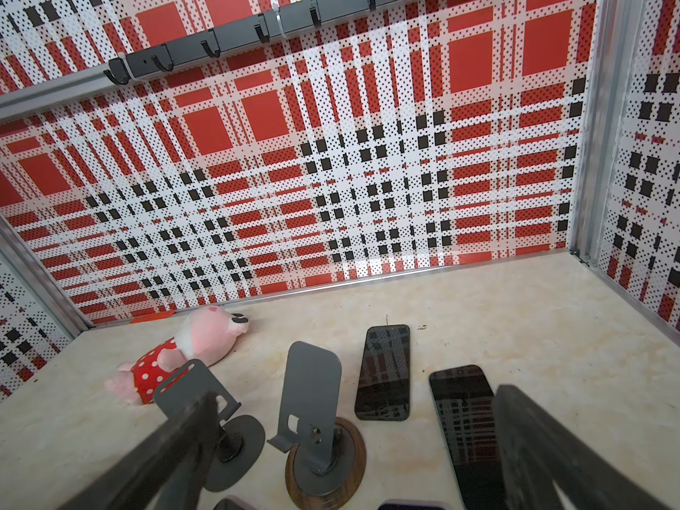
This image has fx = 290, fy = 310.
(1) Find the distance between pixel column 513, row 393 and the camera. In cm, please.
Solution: 8.5
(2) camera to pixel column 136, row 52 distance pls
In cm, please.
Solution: 44.6
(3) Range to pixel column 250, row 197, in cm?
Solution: 61.0
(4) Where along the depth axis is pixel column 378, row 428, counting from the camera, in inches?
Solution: 13.8
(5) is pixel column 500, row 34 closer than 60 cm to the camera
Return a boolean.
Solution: True
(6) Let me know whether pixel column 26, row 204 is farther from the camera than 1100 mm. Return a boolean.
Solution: False
